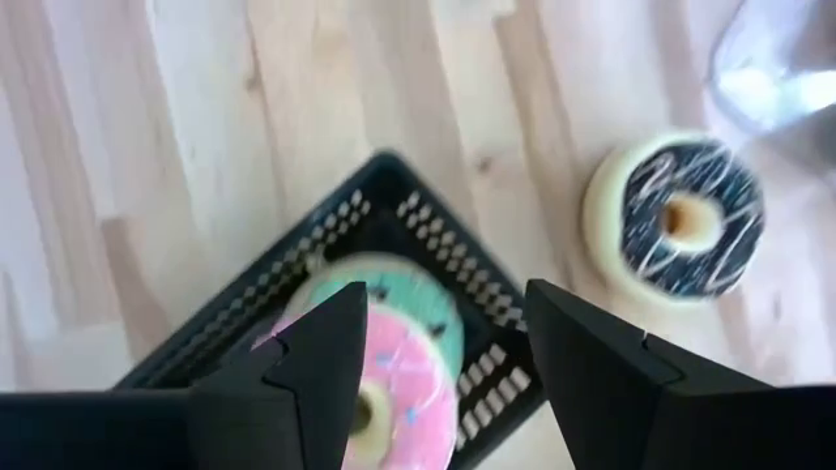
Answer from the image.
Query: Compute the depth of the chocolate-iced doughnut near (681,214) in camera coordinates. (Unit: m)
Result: 0.190 m.
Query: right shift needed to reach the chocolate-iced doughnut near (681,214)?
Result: Yes.
